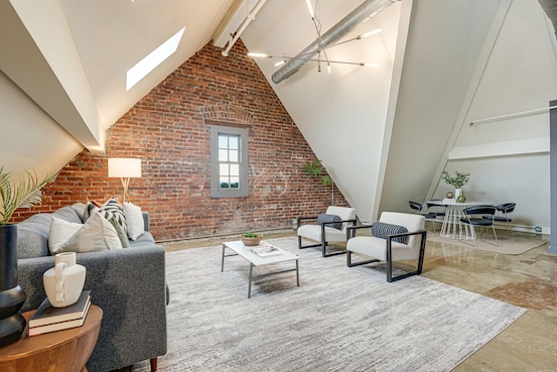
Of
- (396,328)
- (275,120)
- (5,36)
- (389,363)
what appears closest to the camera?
(5,36)

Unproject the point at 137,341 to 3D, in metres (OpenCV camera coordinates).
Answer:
(-0.81, 0.89, 1.60)

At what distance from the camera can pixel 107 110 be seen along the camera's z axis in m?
3.91

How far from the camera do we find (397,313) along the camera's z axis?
2341mm

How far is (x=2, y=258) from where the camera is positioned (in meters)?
1.15

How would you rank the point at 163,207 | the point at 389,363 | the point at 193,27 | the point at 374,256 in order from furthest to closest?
the point at 163,207, the point at 193,27, the point at 374,256, the point at 389,363

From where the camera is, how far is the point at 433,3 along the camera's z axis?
10.8 feet

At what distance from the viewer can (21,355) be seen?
3.42ft

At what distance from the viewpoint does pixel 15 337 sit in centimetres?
112

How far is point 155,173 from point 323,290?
3.93 metres

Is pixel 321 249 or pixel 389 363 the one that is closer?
pixel 389 363

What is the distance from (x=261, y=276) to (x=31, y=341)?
77.0 inches

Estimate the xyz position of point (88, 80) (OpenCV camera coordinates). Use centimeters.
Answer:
(-175, -98, 260)

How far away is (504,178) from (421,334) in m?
5.40

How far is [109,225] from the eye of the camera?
1826 millimetres

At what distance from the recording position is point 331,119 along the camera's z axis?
221 inches

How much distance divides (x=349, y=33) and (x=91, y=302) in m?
4.23

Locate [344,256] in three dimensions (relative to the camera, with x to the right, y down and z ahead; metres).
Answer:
(1.04, 1.09, 4.13)

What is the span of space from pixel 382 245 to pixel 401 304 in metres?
0.85

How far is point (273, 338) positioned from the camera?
2.02m

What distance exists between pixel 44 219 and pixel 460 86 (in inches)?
235

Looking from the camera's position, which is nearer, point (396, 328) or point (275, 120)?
point (396, 328)

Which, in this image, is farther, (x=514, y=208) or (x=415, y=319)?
(x=514, y=208)
